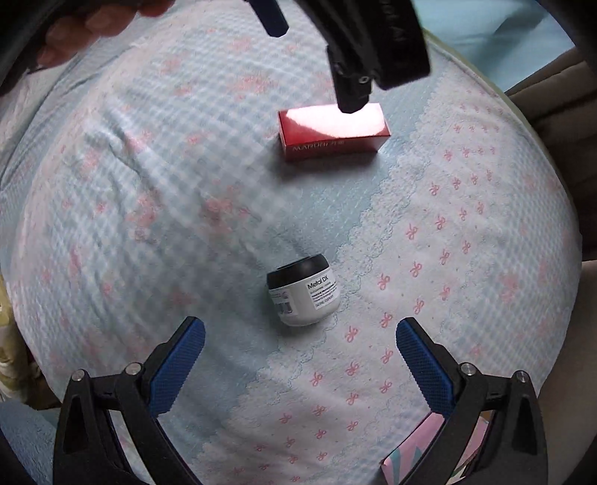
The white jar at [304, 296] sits 16.6 centimeters from the camera.
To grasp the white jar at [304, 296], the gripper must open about 5.2 centimeters.
